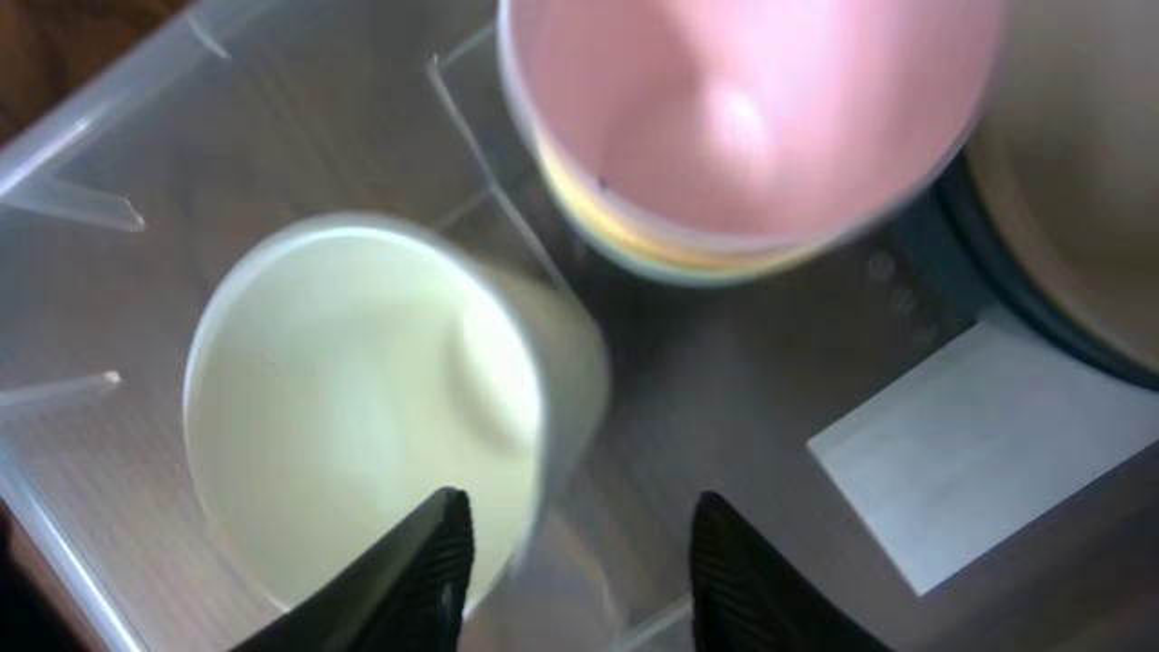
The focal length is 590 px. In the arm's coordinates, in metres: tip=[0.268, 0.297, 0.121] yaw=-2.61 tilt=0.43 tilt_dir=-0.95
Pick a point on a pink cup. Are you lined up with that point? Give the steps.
Pink cup: pixel (730, 134)
Going straight down, the gripper lands at: (589, 416)
Gap right in the picture ≈ 0.048 m
Gap up in the picture ≈ 0.099 m
Picture right, in the arm's axes = (cos(yaw), sin(yaw)) = (cos(-2.61), sin(-2.61)) = (-0.862, -0.507)
Picture up, in the arm's axes = (-sin(yaw), cos(yaw)) = (0.507, -0.862)
Move = gap right × picture right + gap up × picture up = 0.048 × (-0.862, -0.507) + 0.099 × (0.507, -0.862) = (0.009, -0.110) m
New position = tip + move = (0.268, 0.297) + (0.009, -0.110) = (0.277, 0.187) m
Length of the move = √(0.009² + (-0.110)²) = 0.110 m
Lined up (within 0.02 m)? 0.110 ≥ 0.02, so no
